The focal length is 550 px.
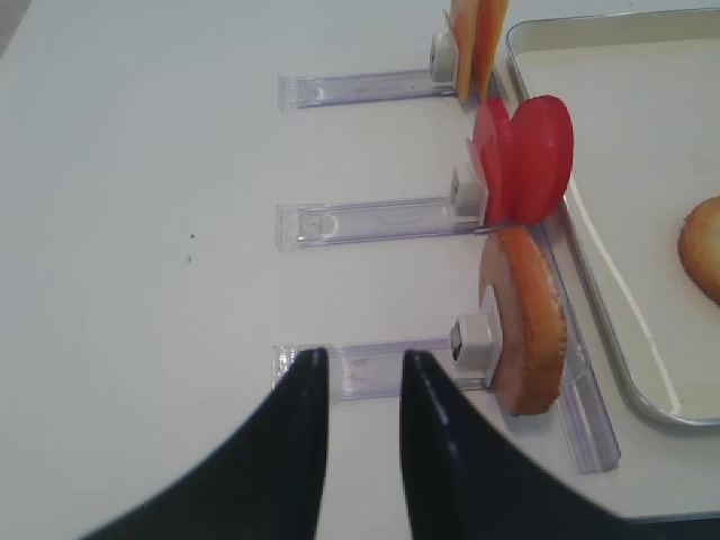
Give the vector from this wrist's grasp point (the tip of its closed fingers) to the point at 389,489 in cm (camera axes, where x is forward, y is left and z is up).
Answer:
(17.3, -1.4, -10.2)

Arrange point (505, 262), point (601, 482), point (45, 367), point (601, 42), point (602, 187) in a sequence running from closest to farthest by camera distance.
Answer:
point (505, 262) < point (601, 482) < point (45, 367) < point (602, 187) < point (601, 42)

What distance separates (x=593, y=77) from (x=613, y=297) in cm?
22.1

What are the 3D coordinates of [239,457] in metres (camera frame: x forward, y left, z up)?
(0.076, 0.017, -0.029)

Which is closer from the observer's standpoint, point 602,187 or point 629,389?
point 629,389

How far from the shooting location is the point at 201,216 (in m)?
0.409

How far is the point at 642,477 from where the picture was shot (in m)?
0.295

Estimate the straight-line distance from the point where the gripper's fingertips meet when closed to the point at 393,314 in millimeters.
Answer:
235

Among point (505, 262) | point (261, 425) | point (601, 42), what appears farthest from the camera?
point (601, 42)

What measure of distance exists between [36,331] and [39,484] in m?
0.099

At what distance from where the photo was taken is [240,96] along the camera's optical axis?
48.8 cm

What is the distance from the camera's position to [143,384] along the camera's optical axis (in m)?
0.334

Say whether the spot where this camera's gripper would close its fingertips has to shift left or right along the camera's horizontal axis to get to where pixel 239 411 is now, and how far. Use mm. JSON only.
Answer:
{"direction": "left", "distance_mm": 72}

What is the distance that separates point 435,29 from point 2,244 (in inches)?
16.17

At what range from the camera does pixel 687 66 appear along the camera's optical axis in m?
0.479

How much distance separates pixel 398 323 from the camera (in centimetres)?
35.1

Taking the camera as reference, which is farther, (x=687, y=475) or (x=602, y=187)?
(x=602, y=187)

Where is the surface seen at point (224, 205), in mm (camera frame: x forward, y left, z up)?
(415, 103, 30)

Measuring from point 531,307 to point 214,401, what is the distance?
192mm

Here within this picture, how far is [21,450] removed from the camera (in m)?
0.314

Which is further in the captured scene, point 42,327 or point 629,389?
point 42,327

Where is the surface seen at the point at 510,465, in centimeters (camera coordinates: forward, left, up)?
(7.5, -2.0, -3.0)

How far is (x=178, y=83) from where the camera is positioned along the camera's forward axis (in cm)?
50.1

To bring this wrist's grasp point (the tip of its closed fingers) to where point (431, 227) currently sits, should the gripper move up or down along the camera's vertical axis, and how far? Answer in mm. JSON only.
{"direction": "up", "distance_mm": 40}

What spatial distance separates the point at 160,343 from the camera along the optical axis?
0.350 metres

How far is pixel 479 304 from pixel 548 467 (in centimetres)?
9.6

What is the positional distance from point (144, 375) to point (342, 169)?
0.204 meters
